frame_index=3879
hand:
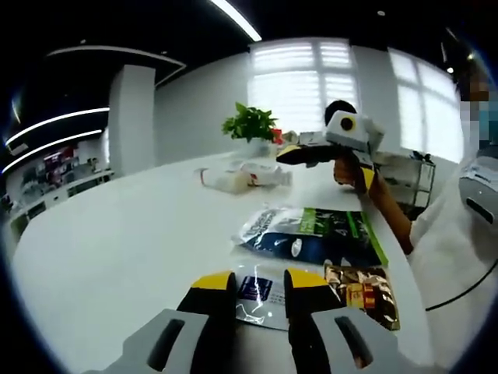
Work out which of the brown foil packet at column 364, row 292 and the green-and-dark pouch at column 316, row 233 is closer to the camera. The brown foil packet.
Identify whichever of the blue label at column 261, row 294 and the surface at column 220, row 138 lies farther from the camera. The surface at column 220, row 138.
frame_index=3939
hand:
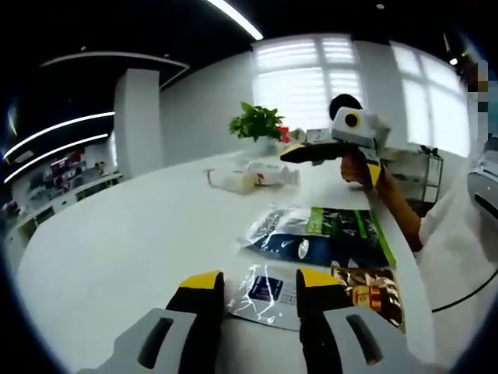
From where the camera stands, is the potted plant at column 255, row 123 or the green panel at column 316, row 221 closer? The green panel.
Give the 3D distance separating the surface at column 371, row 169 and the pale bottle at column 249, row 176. 22.7 cm.
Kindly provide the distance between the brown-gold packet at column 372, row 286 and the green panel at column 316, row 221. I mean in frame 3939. 11.4 cm.
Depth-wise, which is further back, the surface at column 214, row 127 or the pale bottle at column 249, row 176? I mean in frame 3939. The surface at column 214, row 127.
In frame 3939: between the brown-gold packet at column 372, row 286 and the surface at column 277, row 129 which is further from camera The surface at column 277, row 129.
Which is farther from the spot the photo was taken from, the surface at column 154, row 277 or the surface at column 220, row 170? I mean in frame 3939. The surface at column 220, row 170.
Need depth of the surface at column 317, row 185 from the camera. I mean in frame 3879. 36.2 cm.
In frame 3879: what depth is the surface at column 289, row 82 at 206.2 cm.
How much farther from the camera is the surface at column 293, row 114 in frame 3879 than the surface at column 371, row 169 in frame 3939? 204.7 cm.
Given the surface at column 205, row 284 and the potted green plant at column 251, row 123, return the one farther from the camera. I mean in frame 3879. The potted green plant at column 251, row 123.
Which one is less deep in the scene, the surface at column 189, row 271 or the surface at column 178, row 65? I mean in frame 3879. The surface at column 189, row 271.
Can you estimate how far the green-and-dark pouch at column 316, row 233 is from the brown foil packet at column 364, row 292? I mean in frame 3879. 9.0 cm.
